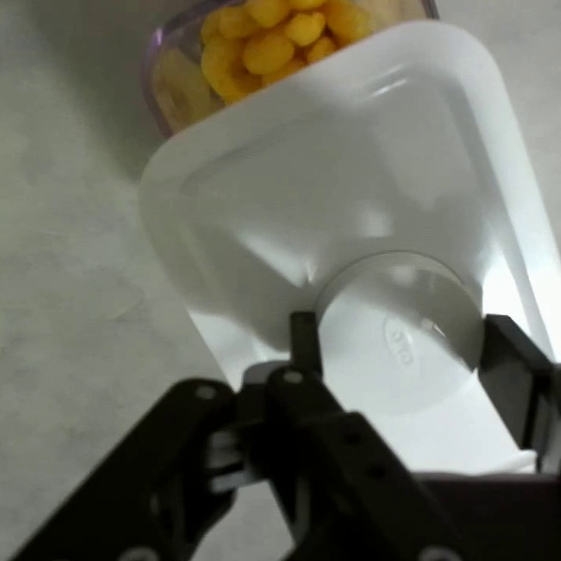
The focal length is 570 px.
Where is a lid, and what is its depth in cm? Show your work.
Location: (361, 164)
Edges: (218, 360), (540, 202)
Size in the image = √((540 − 218)² + (360 − 202)²) = 359 px
Physical size ≈ 10.7 cm
Distance from the camera = focal length × physical size ÷ size in the image = 570 × 10.7 ÷ 359 = 17.0 cm
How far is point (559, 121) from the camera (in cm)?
37.0
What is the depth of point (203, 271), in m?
0.171
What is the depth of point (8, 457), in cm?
48.1
